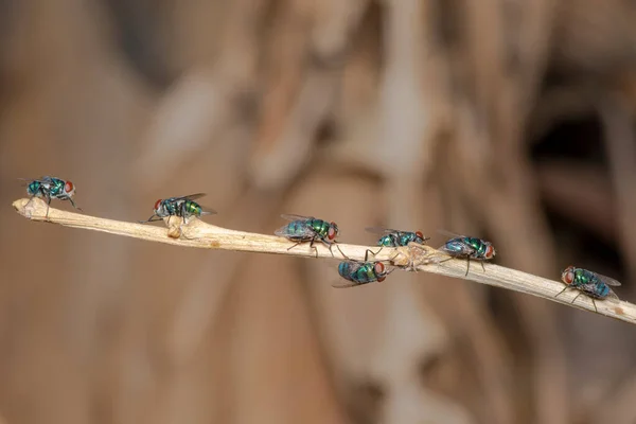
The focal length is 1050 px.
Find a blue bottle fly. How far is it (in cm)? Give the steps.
Location: (179, 208)
Edge pixels: (139, 222), (214, 210)
Size in the image = √((214 - 139)² + (222 - 210)²) = 76 px
Actual size ≈ 1.3 cm
Depth = focal length × actual size / size in the image = 1050 × 1.3 / 76 = 18.0 cm
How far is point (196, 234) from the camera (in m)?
0.166
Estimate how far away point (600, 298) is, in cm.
17.8
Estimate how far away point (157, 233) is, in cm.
16.3
